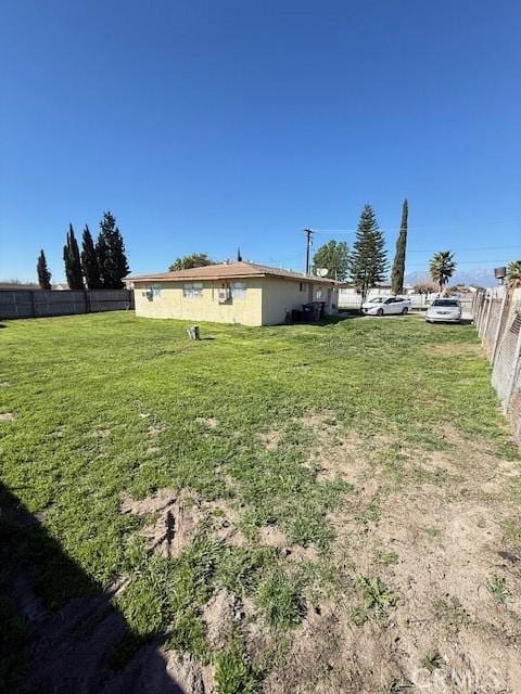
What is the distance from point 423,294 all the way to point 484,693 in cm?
4624

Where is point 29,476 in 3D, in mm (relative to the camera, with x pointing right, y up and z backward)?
(-2242, -1261, -3223)

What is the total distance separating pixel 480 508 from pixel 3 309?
80.3 feet

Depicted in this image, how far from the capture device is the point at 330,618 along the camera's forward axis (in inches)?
75.4

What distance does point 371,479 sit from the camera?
10.7 feet

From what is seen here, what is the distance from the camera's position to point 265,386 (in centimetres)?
621

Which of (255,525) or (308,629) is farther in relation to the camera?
(255,525)

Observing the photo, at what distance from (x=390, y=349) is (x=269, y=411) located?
6579 millimetres

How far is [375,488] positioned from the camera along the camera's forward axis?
10.3 ft

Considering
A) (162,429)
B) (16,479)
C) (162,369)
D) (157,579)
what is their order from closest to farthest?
(157,579) < (16,479) < (162,429) < (162,369)

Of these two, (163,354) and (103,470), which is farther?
(163,354)

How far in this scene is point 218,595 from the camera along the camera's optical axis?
2037 millimetres

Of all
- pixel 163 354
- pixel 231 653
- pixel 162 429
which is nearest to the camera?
pixel 231 653

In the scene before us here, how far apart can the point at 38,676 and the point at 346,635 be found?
1.59 metres

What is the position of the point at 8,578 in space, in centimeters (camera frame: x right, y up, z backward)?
(-167, -153, -219)

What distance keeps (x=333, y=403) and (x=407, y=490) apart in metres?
2.27

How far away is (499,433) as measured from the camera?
4254 millimetres

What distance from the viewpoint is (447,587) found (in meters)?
2.12

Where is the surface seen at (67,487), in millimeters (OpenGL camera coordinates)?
(-1786, -1303, -3072)

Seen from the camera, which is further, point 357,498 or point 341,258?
point 341,258

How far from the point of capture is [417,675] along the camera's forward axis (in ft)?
5.41

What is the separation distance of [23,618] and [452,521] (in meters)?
3.05

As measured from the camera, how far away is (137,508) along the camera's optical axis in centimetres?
282
